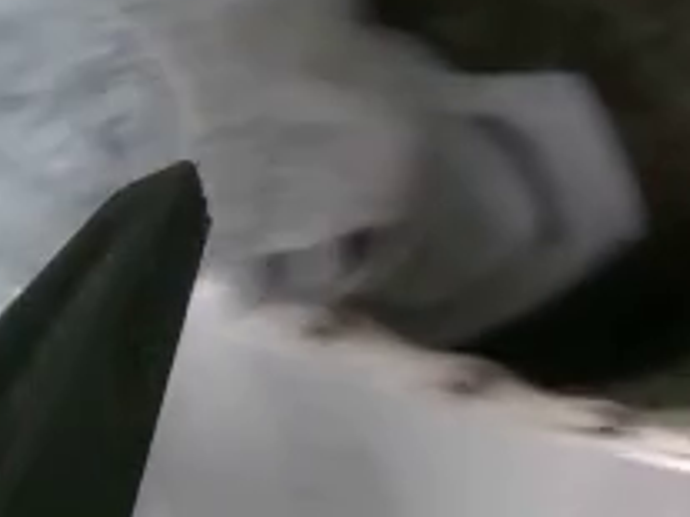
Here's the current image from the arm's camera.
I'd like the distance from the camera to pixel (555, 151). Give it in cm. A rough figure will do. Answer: I'd say 73 cm.
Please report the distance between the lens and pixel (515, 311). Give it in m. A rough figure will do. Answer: Depth: 0.74 m.
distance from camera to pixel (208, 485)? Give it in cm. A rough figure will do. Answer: It's 71 cm away.
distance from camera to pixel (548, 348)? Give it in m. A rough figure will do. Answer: The depth is 0.74 m.
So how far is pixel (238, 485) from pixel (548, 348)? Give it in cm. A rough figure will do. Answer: Roughly 22 cm.
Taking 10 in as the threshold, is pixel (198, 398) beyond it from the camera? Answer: yes
